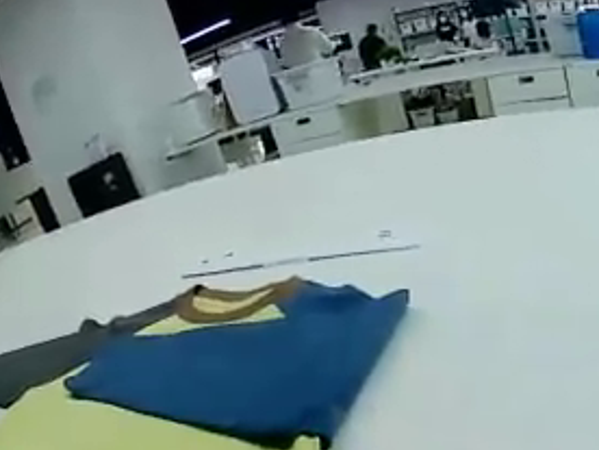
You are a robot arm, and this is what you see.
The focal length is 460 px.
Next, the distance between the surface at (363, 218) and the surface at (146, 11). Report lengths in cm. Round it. 320 centimeters.
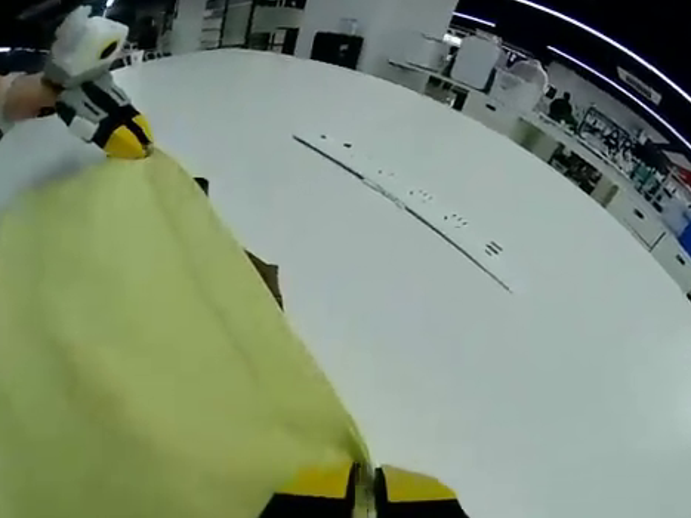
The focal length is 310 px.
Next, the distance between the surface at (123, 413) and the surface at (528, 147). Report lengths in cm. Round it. 277 centimeters.
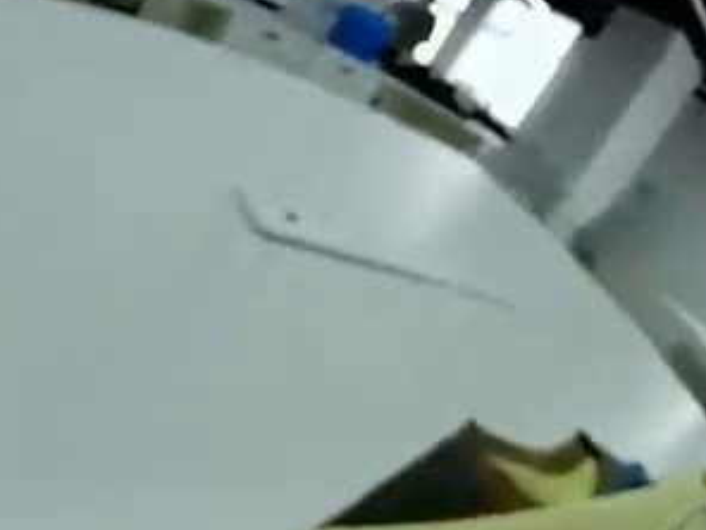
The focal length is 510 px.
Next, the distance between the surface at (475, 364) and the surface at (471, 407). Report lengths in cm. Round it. 5 centimeters.
